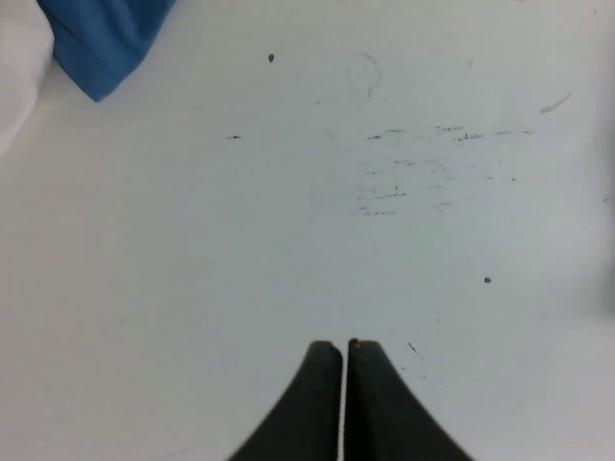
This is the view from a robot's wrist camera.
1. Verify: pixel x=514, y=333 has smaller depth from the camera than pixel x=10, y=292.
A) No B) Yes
A)
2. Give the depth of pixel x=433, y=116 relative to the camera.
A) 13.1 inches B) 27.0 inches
A)
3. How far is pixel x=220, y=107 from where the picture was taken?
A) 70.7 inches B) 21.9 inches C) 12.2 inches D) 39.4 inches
C)
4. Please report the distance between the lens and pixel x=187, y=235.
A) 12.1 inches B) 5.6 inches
A)
